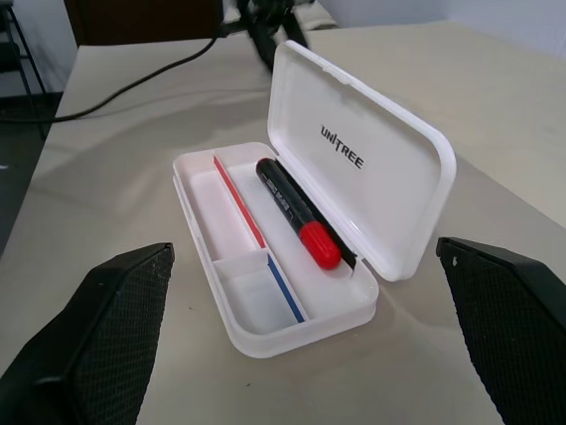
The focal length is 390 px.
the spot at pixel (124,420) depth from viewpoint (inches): 3
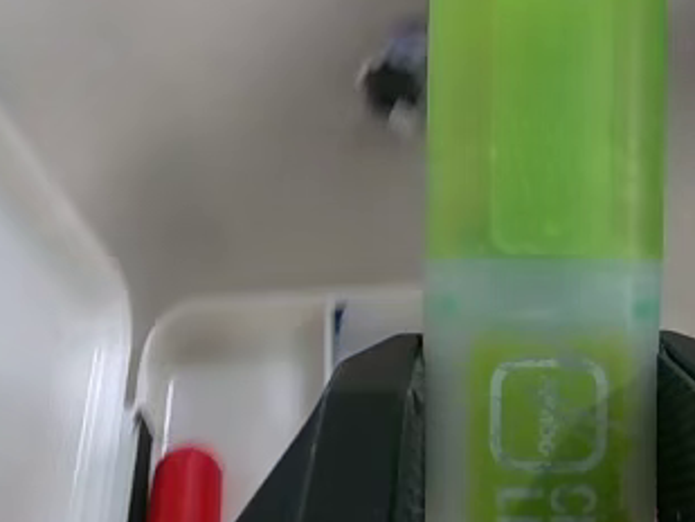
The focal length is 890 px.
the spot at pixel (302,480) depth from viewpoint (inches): 3
